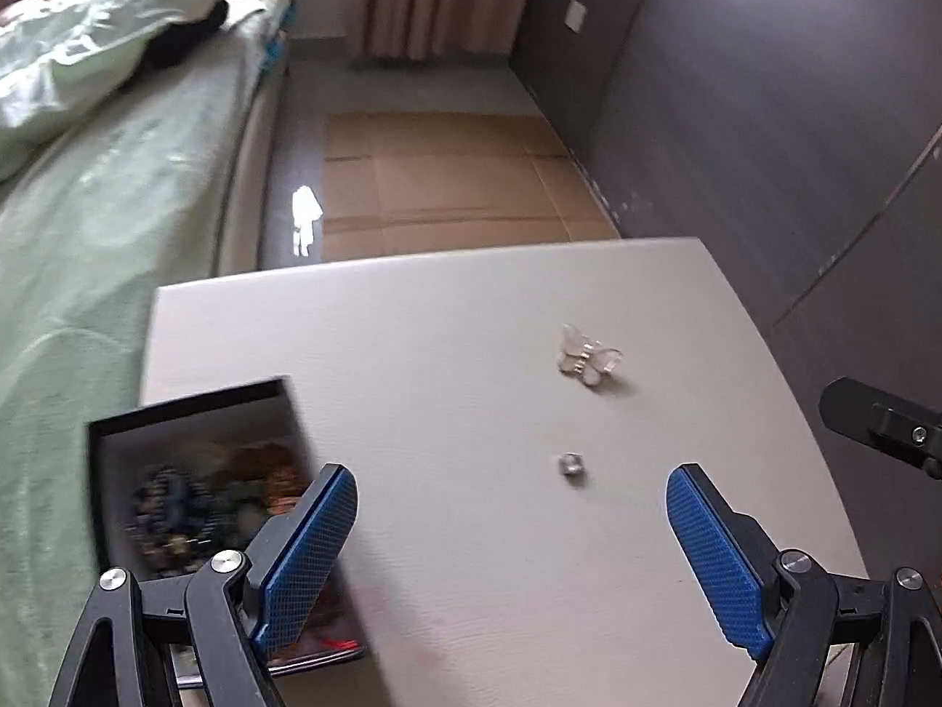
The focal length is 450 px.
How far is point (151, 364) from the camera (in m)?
0.199
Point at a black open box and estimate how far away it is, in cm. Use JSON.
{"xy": [193, 481], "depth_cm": 16.1}
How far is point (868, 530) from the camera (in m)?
0.476
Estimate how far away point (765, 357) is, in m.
0.309
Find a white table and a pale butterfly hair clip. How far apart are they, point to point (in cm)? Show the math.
White table: pixel (477, 568), depth ≈ 19.3 cm
Pale butterfly hair clip: pixel (589, 358), depth ≈ 27.0 cm
Difference across the image ≈ 11.7 cm
Depth difference = 27.0 - 19.3 = 7.7 cm
Total distance = sqrt(difference across the image^2 + depth difference^2) = sqrt(11.7^2 + 7.7^2) = 14.0 cm
